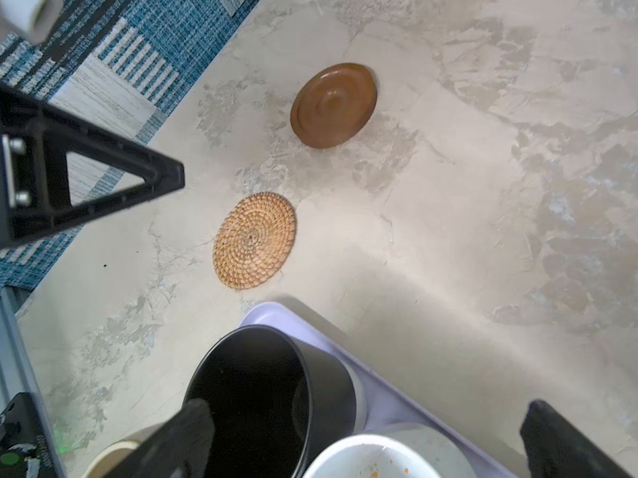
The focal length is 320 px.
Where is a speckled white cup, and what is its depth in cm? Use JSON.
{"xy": [393, 477], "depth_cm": 22.5}
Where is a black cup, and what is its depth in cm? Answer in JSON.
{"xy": [256, 451], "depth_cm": 22.0}
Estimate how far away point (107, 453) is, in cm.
21.5
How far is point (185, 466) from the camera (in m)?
0.082
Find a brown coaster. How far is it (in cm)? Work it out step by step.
Pixel: (256, 234)
Edge pixels: (231, 287), (277, 194)
Apparent span = sqrt((277 - 231)^2 + (287 - 194)^2) = 104 px
True span ≈ 10.7 cm
Depth = focal length * true span / apparent span = 320 * 10.7 / 104 = 32.9 cm
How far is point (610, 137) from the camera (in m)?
0.259
